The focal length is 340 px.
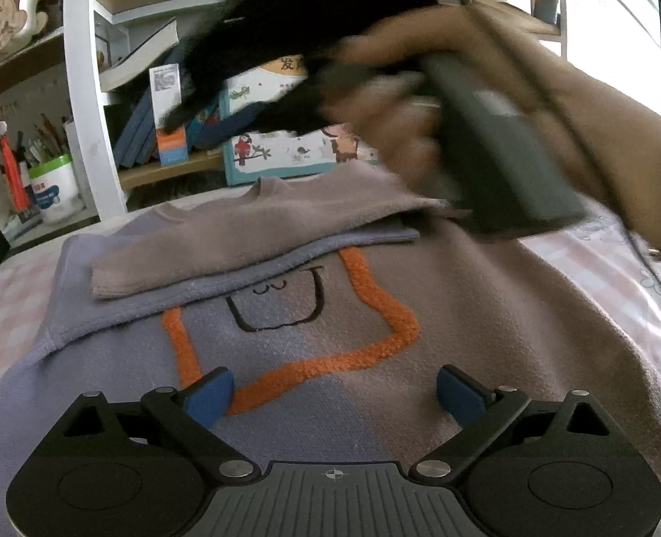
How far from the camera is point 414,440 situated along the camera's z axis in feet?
0.383

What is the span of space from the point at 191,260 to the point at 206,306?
0.045 meters

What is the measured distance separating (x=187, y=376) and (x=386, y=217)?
0.644 feet

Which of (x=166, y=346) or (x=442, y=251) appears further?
(x=442, y=251)

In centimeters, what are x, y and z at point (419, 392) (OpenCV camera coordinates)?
(3.9, 5.5, 13.8)

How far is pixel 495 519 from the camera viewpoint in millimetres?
39

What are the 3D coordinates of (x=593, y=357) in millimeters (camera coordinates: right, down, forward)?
(153, 49, 146)

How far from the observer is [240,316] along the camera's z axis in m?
0.189

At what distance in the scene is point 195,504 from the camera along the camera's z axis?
1.75 inches

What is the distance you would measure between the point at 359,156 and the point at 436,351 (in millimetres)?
354

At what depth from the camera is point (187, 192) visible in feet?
1.479

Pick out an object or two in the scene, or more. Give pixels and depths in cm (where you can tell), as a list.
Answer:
- sweater [335,302]: 19.9 cm
- bench [2,284]

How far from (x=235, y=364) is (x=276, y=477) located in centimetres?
11.0

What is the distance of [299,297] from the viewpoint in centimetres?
20.3

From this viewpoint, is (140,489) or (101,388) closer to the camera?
(140,489)

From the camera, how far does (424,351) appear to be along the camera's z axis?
16.2 cm

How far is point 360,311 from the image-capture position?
192 millimetres

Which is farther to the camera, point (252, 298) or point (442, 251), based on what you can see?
point (442, 251)
